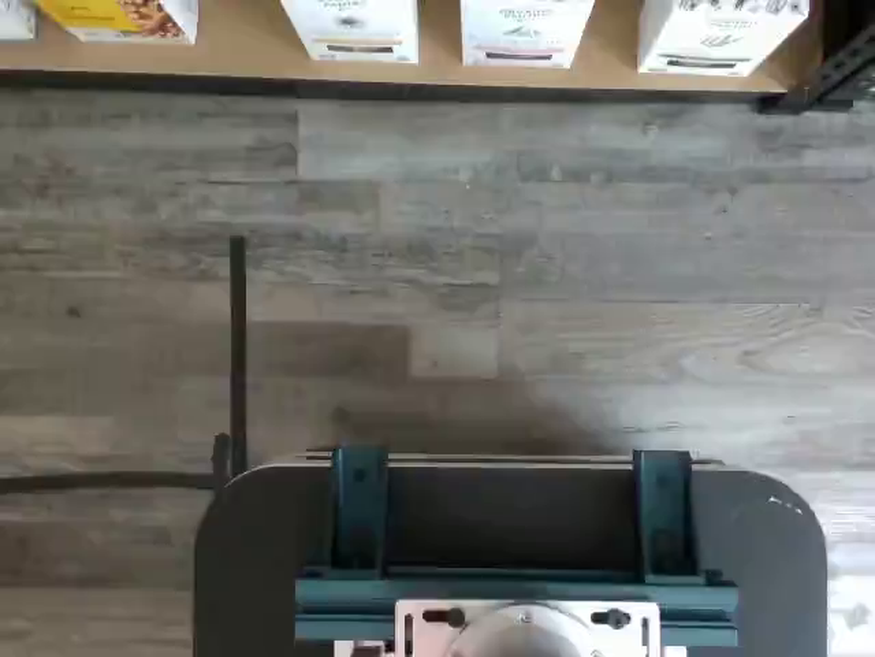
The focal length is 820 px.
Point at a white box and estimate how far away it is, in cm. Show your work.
Pixel: (506, 33)
Edge pixels: (462, 34), (581, 34)
Size in the image = 581 − 462 = 119 px
Physical size ≈ 11.7 cm
Distance from the camera = focal length × physical size ÷ size in the image = 820 × 11.7 ÷ 119 = 80.6 cm
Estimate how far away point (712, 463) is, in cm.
69.4
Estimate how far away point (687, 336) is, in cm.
98.8
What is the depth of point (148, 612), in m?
1.01
